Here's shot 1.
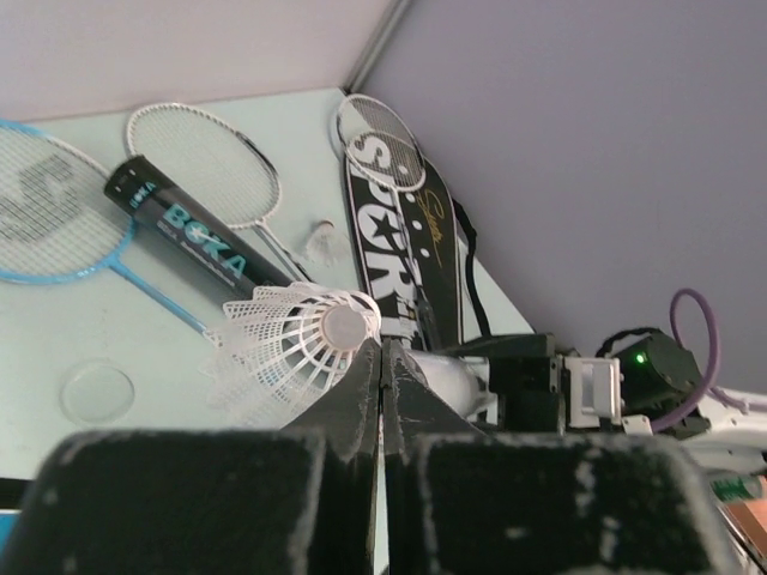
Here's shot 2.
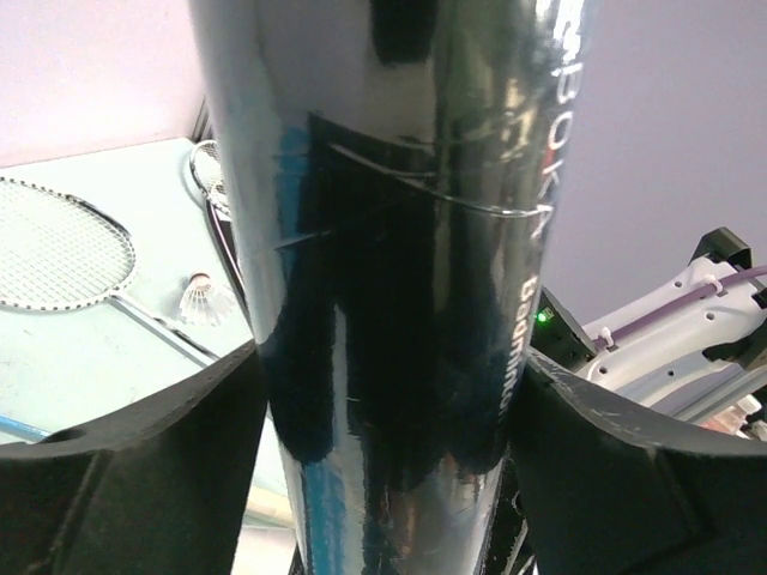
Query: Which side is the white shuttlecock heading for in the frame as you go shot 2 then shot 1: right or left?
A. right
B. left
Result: A.
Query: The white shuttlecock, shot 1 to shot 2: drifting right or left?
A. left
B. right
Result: A.
